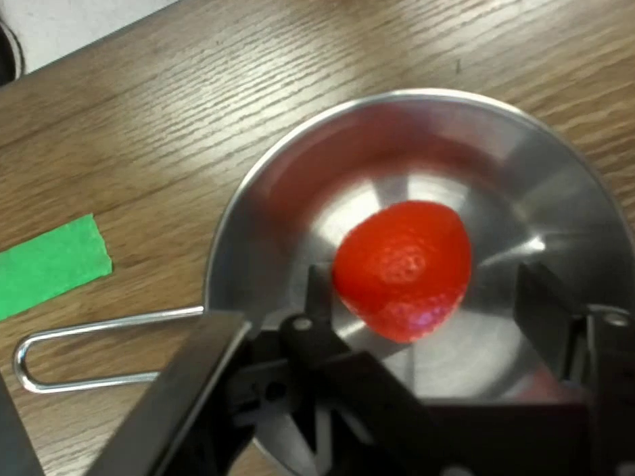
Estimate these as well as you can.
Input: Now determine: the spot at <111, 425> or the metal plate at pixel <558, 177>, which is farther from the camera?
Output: the spot at <111, 425>
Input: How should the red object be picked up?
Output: Gently, gripping it by its sides.
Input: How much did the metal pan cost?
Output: Can't tell from the photo.
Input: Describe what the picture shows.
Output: A black gripper reaches over a shiny metal pan with a wire handle that holds a rounded red object, on a wood-grain surface with a piece of green tape.
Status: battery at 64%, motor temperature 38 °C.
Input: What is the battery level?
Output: 64%
